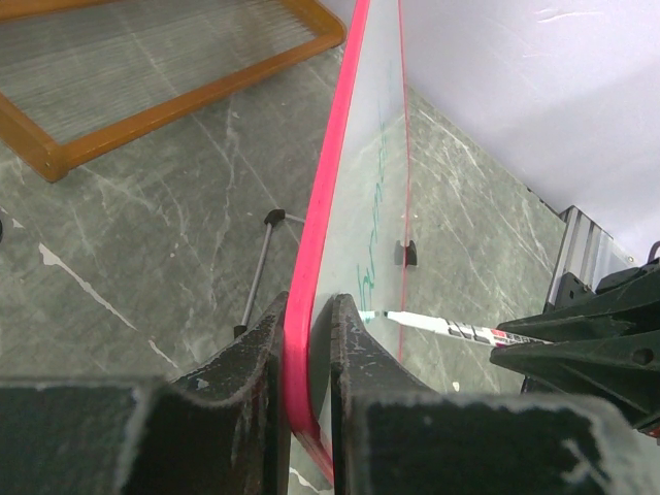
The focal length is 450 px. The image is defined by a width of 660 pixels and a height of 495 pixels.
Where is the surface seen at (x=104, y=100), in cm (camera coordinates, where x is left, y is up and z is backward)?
(22.4, 14.6, -44.1)

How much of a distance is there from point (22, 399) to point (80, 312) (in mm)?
338

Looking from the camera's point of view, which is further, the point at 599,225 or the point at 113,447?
the point at 599,225

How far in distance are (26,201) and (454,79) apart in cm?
66.1

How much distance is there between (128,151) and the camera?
422 millimetres

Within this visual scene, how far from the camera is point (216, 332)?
0.368 m

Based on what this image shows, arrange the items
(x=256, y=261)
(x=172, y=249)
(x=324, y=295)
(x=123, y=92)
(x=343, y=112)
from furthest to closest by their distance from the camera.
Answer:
(x=123, y=92) → (x=256, y=261) → (x=172, y=249) → (x=343, y=112) → (x=324, y=295)

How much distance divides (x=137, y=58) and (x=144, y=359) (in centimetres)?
34.2

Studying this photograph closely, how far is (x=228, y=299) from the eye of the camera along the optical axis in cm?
38.9

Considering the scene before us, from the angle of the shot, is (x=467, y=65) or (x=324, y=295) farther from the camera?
(x=467, y=65)

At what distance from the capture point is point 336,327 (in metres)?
0.109

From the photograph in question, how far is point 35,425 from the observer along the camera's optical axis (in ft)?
0.108

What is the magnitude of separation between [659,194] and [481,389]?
498 millimetres

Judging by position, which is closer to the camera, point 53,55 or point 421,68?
point 53,55

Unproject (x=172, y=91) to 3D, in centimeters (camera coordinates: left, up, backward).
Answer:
(17.3, 17.2, -49.1)

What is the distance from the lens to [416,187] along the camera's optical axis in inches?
23.57

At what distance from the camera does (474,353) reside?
484mm

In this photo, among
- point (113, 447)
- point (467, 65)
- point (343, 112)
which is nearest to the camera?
point (113, 447)

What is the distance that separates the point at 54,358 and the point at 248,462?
311 millimetres

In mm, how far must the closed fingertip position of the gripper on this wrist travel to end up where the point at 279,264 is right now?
287

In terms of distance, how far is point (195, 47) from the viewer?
54.5 cm

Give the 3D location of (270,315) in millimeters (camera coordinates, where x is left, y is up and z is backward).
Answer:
(16, -18, -119)

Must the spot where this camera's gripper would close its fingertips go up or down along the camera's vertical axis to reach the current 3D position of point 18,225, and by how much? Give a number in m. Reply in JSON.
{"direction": "up", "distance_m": 0.036}

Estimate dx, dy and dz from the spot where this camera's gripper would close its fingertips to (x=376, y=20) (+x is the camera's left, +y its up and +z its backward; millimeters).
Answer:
(-27, 125, -59)

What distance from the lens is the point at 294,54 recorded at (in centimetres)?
60.5

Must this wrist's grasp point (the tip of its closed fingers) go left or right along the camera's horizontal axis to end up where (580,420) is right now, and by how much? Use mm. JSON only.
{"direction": "right", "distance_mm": 24}

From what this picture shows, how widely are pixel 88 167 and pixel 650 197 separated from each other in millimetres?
799
